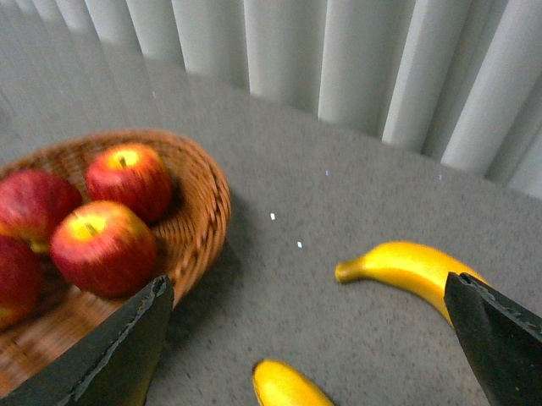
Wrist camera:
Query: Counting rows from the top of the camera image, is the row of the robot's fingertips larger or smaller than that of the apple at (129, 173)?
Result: Larger.
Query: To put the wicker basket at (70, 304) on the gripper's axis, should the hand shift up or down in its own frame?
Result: Down.
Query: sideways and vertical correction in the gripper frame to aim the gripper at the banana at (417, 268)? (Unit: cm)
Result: 10.7 cm right; 10.6 cm down.
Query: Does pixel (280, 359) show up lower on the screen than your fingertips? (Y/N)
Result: Y.
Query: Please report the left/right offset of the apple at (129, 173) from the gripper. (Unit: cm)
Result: 13.4 cm left.
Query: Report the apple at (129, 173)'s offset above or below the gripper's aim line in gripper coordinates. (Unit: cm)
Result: 5.3 cm down.
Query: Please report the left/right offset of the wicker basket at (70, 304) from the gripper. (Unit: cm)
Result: 17.8 cm left.
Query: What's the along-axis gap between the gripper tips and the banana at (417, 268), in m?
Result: 0.130 m.
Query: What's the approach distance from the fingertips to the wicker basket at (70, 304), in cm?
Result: 12.6 cm.
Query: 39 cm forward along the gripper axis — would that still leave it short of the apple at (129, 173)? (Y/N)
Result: N.
